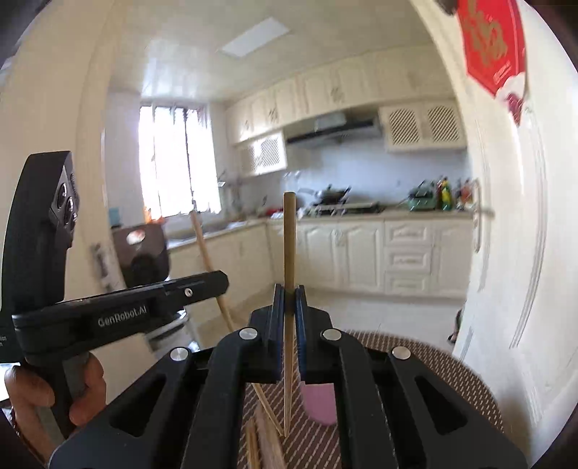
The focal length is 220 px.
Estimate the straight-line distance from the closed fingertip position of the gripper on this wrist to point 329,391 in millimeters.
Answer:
190

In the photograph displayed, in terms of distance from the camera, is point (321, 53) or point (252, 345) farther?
point (321, 53)

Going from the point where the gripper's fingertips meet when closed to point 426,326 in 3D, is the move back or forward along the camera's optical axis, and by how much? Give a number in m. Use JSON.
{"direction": "forward", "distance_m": 1.163}

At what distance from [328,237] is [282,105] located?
1.48 metres

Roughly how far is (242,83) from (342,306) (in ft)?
8.26

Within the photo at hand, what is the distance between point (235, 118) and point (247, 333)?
2.94 meters

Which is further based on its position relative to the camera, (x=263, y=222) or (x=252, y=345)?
(x=263, y=222)

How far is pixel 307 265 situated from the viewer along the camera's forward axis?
7.223 feet

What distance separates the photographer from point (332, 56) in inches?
63.09

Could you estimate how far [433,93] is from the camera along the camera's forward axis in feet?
4.26

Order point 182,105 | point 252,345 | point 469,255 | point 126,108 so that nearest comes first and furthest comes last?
point 252,345 → point 469,255 → point 126,108 → point 182,105

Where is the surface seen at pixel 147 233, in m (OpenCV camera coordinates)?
(-0.567, -0.014, 0.777)

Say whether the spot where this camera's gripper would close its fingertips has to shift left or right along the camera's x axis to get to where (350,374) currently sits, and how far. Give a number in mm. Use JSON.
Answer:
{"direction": "right", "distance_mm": 18}

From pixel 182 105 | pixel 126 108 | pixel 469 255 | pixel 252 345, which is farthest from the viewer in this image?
pixel 182 105

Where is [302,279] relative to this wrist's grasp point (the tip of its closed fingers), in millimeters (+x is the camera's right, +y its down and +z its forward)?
(147, 403, 2151)

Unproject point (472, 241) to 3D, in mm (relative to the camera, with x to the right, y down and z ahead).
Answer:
(1407, 34, 1281)

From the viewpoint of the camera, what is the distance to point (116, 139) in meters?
1.49

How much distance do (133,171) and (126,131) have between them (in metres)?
0.43

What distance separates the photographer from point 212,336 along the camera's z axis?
1.61 m

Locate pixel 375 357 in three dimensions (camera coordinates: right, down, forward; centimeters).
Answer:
(3.3, 4.6, 7.2)

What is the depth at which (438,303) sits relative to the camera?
59.70 inches

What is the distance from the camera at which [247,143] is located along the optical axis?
8.560ft

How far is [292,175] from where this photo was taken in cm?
265.5

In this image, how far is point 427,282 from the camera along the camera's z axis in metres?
1.56

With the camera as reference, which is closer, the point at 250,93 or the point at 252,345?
the point at 252,345

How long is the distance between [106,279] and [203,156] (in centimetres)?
249.9

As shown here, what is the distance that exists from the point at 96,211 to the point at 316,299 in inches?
78.38
